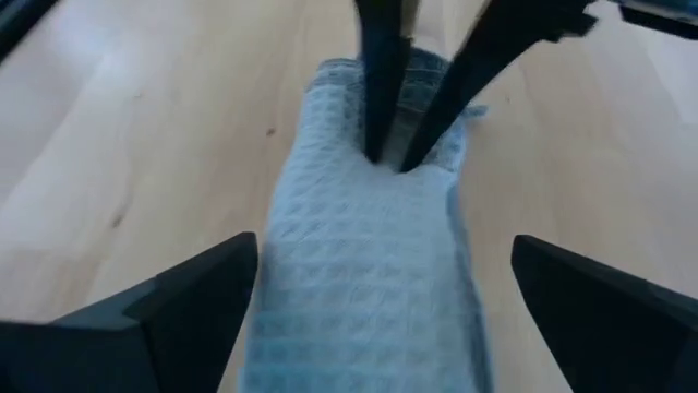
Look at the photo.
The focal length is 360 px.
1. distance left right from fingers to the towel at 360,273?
left by 0.7 cm
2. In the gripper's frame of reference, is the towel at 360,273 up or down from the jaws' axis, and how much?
down by 0.7 cm
